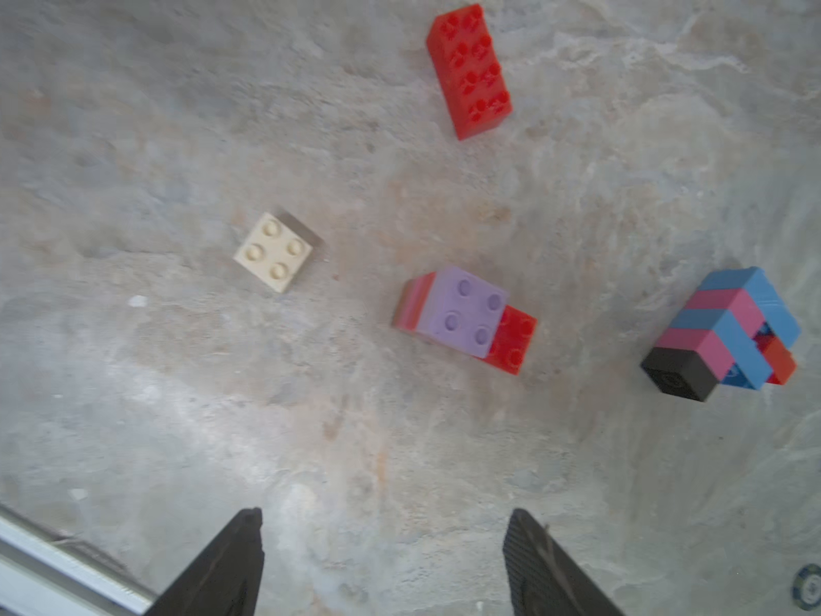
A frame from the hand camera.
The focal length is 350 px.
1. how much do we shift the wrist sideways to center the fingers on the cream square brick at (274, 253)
6.3 cm to the left, more or less.
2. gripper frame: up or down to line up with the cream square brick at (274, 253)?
In the end effector's frame, pointing straight at the cream square brick at (274, 253) requires the gripper to move up.
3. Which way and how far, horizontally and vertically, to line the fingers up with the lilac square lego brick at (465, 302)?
You'd go 3.8 cm to the right and 2.5 cm up.
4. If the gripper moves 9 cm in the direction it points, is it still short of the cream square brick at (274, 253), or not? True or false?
true
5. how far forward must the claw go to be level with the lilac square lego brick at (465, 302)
8.6 cm ahead.
